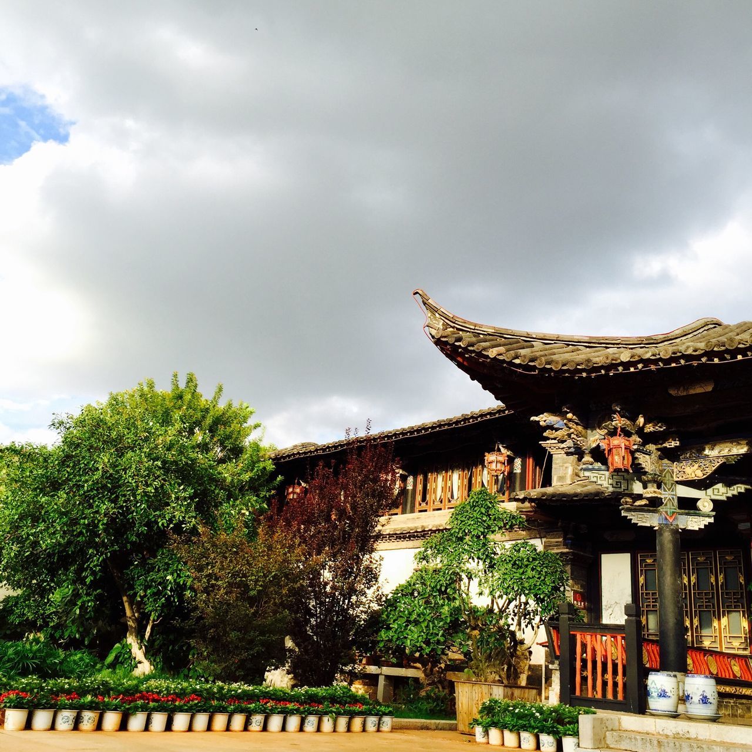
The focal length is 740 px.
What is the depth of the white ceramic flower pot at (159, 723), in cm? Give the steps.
Edges: (147, 722), (167, 722)
Actual size ≈ 22.9 cm
Apparent size = 167 - 147 = 20 px
Distance from the camera = focal length × actual size / apparent size = 740 × 22.9 / 20 = 847.3 cm
